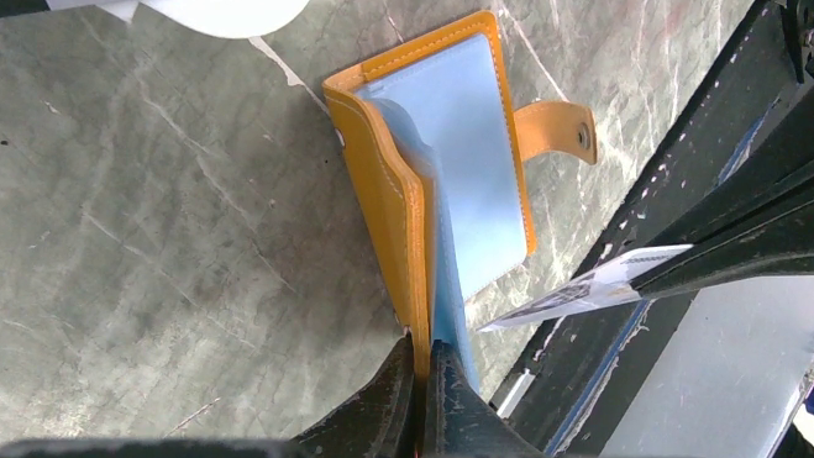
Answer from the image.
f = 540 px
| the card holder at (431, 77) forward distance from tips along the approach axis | 87 mm |
